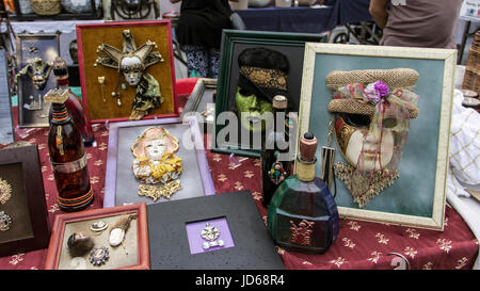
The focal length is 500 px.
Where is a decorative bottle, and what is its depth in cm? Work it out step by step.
Pixel: (67, 156)
Edges: (56, 89), (77, 210)
Apparent size = √((77 − 56)² + (210 − 89)²) = 123 px
True size ≈ 25.2 cm
Depth = focal length × true size ÷ apparent size = 500 × 25.2 ÷ 123 = 102.4 cm
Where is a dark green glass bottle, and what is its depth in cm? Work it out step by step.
Pixel: (304, 207)
Edges: (302, 252), (305, 133)
Apparent size = √((305 − 302)² + (252 − 133)²) = 119 px
True size ≈ 22.2 cm
Depth = focal length × true size ÷ apparent size = 500 × 22.2 ÷ 119 = 93.3 cm
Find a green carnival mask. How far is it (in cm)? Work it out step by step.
Pixel: (252, 110)
Edges: (239, 87), (261, 130)
Apparent size = √((261 − 239)² + (130 − 87)²) = 48 px
True size ≈ 11.9 cm
Depth = focal length × true size ÷ apparent size = 500 × 11.9 ÷ 48 = 124.0 cm
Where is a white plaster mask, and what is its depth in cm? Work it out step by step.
Pixel: (365, 145)
Edges: (336, 132), (392, 158)
Apparent size = √((392 − 336)² + (158 − 132)²) = 62 px
True size ≈ 12.7 cm
Depth = focal length × true size ÷ apparent size = 500 × 12.7 ÷ 62 = 102.4 cm
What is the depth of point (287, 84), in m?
1.223
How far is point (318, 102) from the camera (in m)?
1.067
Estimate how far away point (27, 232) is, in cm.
95.2
